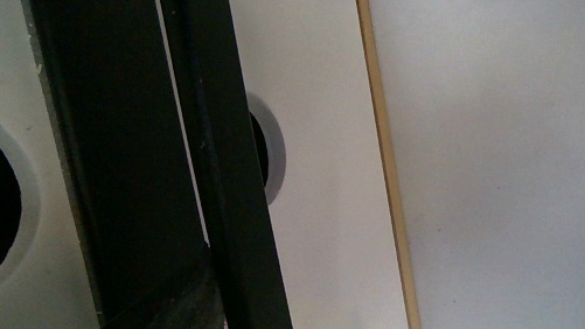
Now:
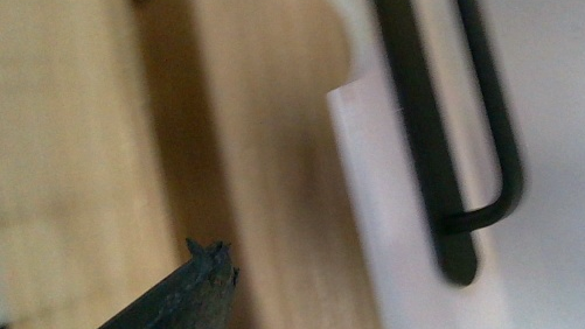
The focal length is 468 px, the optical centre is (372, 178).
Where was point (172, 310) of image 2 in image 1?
on the gripper
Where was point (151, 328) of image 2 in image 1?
on the gripper
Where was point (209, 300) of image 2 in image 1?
on the gripper
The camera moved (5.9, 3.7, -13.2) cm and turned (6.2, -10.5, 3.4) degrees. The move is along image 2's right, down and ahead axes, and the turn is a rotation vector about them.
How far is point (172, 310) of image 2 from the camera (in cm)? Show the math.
Match in image 1: it moves with the camera, so can't triangulate
Estimated depth ≈ 7.7 cm
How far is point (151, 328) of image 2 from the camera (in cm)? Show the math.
Match in image 1: it moves with the camera, so can't triangulate
Estimated depth ≈ 7.2 cm
